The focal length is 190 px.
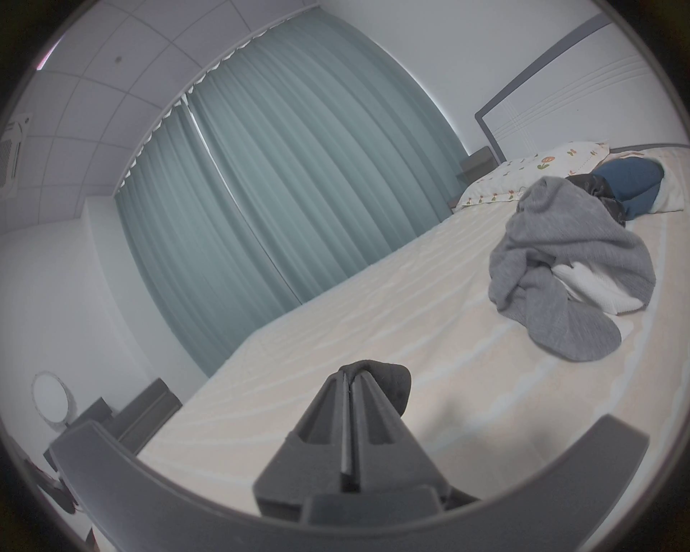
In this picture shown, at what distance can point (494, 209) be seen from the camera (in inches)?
22.10

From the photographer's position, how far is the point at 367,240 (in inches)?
50.31

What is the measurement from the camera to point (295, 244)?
131.3 cm

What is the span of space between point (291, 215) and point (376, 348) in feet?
3.912

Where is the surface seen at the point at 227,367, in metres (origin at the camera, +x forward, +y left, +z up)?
(0.747, 0.564, -0.441)

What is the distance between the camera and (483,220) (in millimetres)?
541

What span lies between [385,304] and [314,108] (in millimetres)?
1494

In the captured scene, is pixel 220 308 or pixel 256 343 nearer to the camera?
pixel 256 343

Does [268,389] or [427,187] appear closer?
[268,389]

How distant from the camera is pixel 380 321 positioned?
39.6 centimetres

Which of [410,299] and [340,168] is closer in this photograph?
[410,299]

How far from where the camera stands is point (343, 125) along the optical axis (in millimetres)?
1106

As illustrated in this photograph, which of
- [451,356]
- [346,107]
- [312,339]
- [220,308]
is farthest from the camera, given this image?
[220,308]

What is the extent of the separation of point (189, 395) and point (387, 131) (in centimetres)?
314.5

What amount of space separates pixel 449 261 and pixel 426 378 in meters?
0.349

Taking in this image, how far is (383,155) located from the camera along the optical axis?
1.149 metres

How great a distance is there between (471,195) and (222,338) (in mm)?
2244

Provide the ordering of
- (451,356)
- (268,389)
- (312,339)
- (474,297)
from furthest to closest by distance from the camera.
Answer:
(312,339)
(268,389)
(474,297)
(451,356)

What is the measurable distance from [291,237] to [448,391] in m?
1.306

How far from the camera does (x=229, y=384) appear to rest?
0.522 meters

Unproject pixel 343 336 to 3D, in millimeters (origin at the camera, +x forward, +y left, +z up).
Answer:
(432, 3, -144)

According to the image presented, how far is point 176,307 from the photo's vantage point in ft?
4.959

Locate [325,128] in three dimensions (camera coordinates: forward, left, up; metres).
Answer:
(1.116, 0.138, 1.061)
